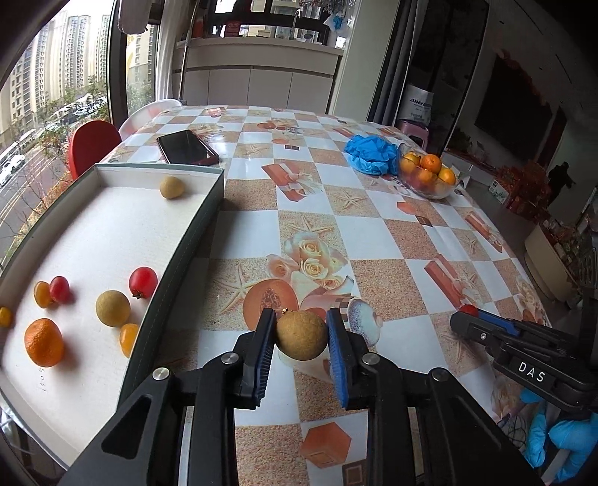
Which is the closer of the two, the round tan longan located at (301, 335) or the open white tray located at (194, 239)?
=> The round tan longan
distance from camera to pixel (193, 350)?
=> 5.2 in
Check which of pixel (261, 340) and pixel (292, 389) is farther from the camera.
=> Pixel (292, 389)
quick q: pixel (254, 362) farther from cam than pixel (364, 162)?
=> No
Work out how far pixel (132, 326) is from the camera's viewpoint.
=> 4.5 in
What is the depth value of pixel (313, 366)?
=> 5.6 in
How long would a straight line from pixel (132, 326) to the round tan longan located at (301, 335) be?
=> 4.3 in
